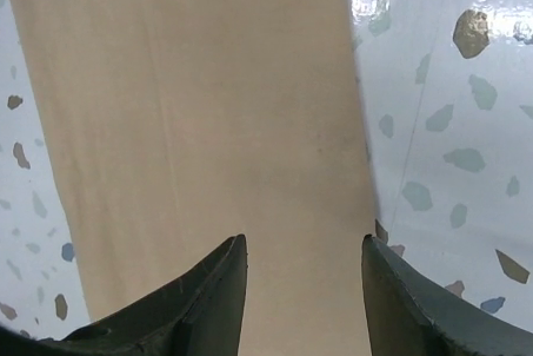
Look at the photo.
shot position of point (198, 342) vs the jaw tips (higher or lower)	Lower.
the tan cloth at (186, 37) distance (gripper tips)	14.9 cm.
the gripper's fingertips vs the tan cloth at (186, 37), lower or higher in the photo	Lower.
